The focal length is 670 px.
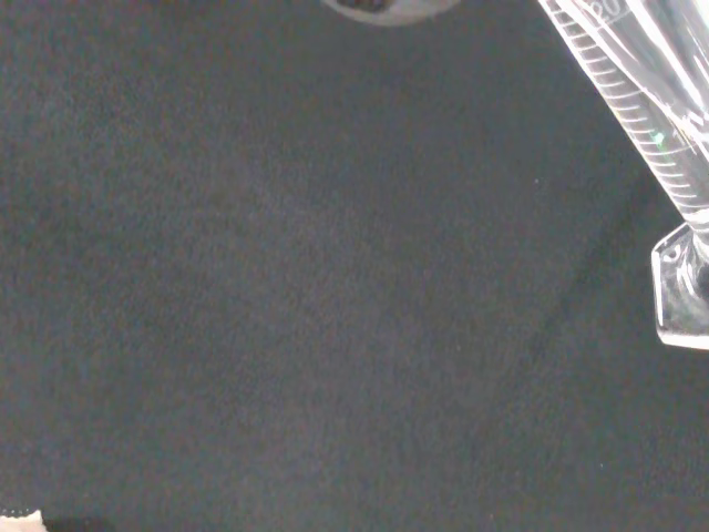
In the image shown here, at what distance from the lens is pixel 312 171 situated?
0.27 m

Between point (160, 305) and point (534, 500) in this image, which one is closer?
point (160, 305)

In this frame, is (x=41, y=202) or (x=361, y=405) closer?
(x=41, y=202)

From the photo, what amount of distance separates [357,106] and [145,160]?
8.5cm

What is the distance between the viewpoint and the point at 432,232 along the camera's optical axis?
281mm

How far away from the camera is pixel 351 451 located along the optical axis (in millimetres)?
302

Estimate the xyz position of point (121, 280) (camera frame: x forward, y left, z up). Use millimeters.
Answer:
(276, 96, -6)

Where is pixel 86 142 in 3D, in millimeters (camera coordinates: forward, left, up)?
(262, 104, 48)

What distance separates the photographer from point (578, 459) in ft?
1.02

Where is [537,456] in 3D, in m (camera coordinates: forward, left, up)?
(0.310, -0.082, -0.086)

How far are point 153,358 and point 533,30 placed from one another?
20.3 centimetres

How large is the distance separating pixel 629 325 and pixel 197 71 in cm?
20.9

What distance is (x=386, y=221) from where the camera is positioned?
27.9cm

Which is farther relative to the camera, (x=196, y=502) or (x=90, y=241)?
(x=196, y=502)

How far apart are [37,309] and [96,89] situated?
0.301ft

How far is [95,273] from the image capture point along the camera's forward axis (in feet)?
0.90

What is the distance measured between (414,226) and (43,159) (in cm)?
14.7

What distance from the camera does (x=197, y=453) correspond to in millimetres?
296

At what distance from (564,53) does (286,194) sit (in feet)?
0.40

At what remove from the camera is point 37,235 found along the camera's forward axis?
26.9 centimetres

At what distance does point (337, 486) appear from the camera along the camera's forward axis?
0.31 m
